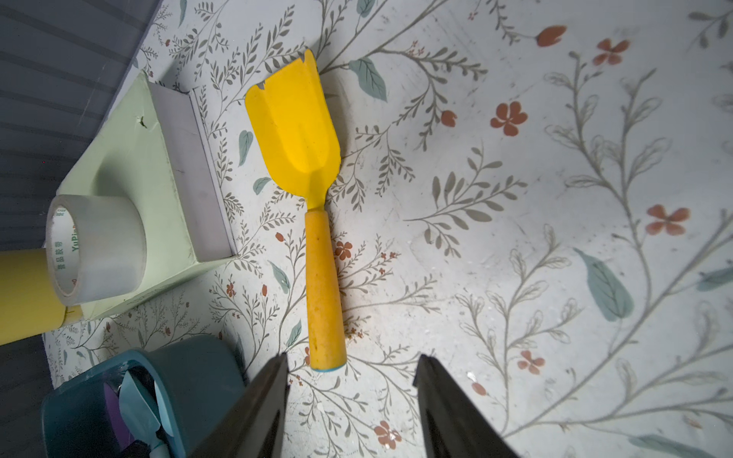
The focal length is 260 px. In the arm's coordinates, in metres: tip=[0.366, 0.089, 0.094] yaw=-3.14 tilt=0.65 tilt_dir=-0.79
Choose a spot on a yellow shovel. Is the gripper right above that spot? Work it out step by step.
Yellow shovel: at (286, 108)
Spot straight below the gripper: (416, 306)
Gap right in the picture ≈ -0.095 m
Gap up in the picture ≈ 0.129 m
Picture right, in the arm's axes = (cos(yaw), sin(yaw)) = (cos(-3.14), sin(-3.14)) = (-1.000, -0.002)
Picture up, in the arm's axes = (-sin(yaw), cos(yaw)) = (0.002, -1.000)
Move = gap right × picture right + gap up × picture up = -0.095 × (-1.000, -0.002) + 0.129 × (0.002, -1.000) = (0.095, -0.129) m
New position = tip + move = (0.366, 0.089) + (0.095, -0.129) = (0.461, -0.040) m
Distance to move = √(0.095² + (-0.129)²) = 0.160 m
Lined up (within 0.02 m)? 0.160 ≥ 0.02, so no
